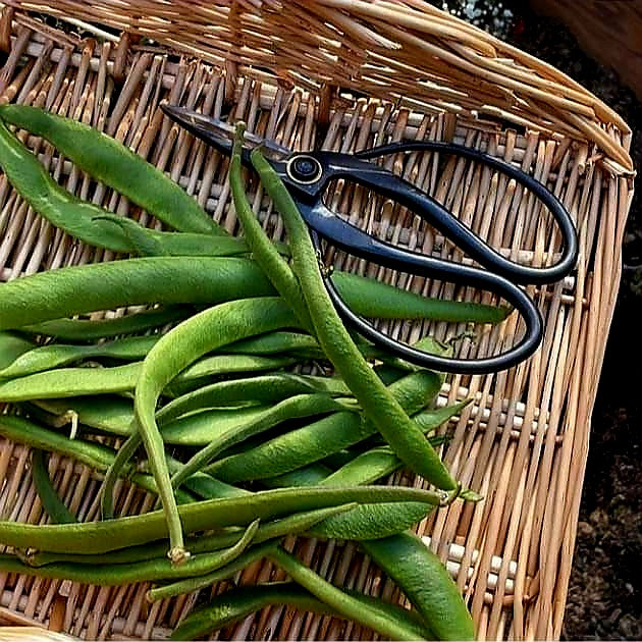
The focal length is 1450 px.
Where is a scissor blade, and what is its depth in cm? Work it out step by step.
Location: (220, 132)
Endpoints: (161, 108), (287, 155)
Size in the image = sqrt((287 - 161)^2 + (155 - 108)^2) = 134 px
True size ≈ 5.9 cm
Depth = focal length * true size / size in the image = 1450 * 5.9 / 134 = 63.8 cm
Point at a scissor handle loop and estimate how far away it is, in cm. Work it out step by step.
Location: (446, 218)
Endpoints: (314, 153), (577, 257)
Size in the image = sqrt((577 - 314)^2 + (257 - 153)^2) = 283 px
True size ≈ 12.1 cm
Depth = focal length * true size / size in the image = 1450 * 12.1 / 283 = 62.0 cm
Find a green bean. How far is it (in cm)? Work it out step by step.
Location: (343, 343)
Endpoints: (252, 154), (441, 487)
Size in the image = sqrt((441 - 252)^2 + (487 - 154)^2) = 383 px
True size ≈ 15.4 cm
Depth = focal length * true size / size in the image = 1450 * 15.4 / 383 = 58.3 cm
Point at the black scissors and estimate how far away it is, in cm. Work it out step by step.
Location: (388, 255)
Endpoints: (165, 105), (541, 319)
Size in the image = sqrt((541 - 165)^2 + (319 - 105)^2) = 433 px
True size ≈ 18.4 cm
Depth = focal length * true size / size in the image = 1450 * 18.4 / 433 = 61.6 cm
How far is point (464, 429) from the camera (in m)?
0.615
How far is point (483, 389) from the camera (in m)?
0.620
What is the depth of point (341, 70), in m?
0.637
